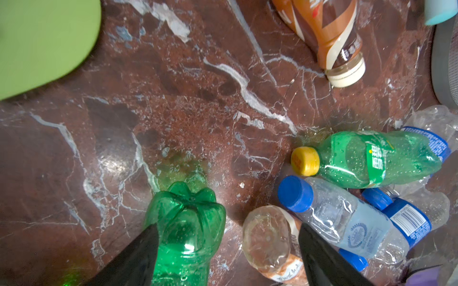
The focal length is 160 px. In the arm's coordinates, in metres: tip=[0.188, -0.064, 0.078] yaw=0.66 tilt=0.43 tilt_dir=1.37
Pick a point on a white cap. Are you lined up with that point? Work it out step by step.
White cap: at (342, 79)
Spot straight below the gripper: (202, 182)
Offset right in the image ≈ 0.145 m
Offset up in the image ≈ 0.095 m
Image right, in the arm's axes = (cos(yaw), sin(yaw)) = (cos(0.66), sin(0.66)) = (0.790, 0.613)
Image up, in the arm's axes = (-sin(yaw), cos(yaw)) = (-0.613, 0.790)
Move = offset right × image right + offset up × image up = 0.145 × (0.790, 0.613) + 0.095 × (-0.613, 0.790) = (0.056, 0.164) m
Goal = tip + move = (0.188, -0.064) + (0.056, 0.164) = (0.244, 0.100) m
Distance to move = √(0.056² + 0.164²) = 0.173 m
Lined up (within 0.02 m)? 0.173 ≥ 0.02, so no
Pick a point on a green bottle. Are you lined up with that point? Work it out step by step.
Green bottle: at (361, 159)
Spot straight below the gripper: (202, 182)
Offset right in the image ≈ 0.153 m
Offset up in the image ≈ 0.021 m
Image right, in the arm's axes = (cos(yaw), sin(yaw)) = (cos(0.66), sin(0.66)) = (0.790, 0.613)
Image up, in the arm's axes = (-sin(yaw), cos(yaw)) = (-0.613, 0.790)
Move = offset right × image right + offset up × image up = 0.153 × (0.790, 0.613) + 0.021 × (-0.613, 0.790) = (0.108, 0.110) m
Goal = tip + move = (0.188, -0.064) + (0.108, 0.110) = (0.296, 0.046) m
Distance to move = √(0.108² + 0.110²) = 0.154 m
Lined up (within 0.02 m)? 0.154 ≥ 0.02, so no
